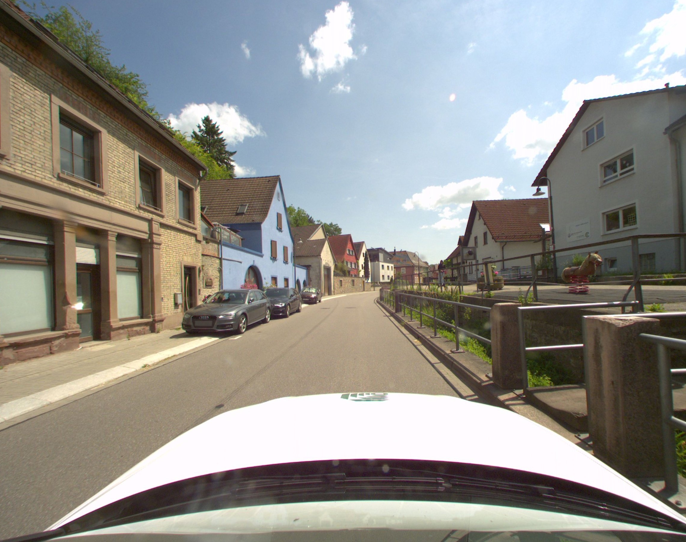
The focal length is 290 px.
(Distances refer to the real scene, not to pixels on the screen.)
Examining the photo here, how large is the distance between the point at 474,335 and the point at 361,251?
60.6m

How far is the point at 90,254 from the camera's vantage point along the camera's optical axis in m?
8.56

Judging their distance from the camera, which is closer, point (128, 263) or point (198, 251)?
point (128, 263)

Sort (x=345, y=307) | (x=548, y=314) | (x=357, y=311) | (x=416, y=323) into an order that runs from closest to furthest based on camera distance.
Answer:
(x=548, y=314) < (x=416, y=323) < (x=357, y=311) < (x=345, y=307)

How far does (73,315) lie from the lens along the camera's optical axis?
764 cm

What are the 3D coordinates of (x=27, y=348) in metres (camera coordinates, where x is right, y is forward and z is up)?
(-6.73, 6.59, -1.67)

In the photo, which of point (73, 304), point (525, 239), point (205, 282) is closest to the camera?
point (73, 304)

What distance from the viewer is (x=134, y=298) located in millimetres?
10168

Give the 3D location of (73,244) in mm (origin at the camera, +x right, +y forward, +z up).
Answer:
(-6769, 7823, 651)

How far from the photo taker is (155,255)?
1067cm

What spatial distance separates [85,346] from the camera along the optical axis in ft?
25.9

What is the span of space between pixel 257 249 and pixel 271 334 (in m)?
14.8

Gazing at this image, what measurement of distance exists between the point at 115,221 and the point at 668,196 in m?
21.3

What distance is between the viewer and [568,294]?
19.6 ft

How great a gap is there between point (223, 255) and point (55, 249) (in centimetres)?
936

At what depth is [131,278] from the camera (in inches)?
400

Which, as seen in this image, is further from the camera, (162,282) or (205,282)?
(205,282)

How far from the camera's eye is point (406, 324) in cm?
1024

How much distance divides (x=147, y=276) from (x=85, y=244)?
221 centimetres

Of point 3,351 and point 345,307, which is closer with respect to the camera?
point 3,351

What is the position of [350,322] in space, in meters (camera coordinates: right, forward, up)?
(0.37, 12.00, -2.13)

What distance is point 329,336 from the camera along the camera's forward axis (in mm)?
8802

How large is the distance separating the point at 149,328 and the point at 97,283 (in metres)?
2.17
